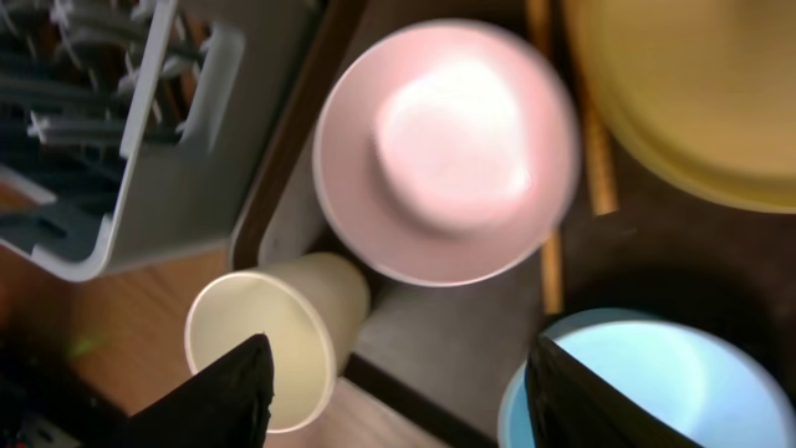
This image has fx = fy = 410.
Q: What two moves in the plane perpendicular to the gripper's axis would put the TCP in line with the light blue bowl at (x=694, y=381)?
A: The gripper should go 15.9 centimeters right and 9.4 centimeters down.
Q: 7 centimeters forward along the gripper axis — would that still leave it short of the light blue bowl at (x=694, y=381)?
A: yes
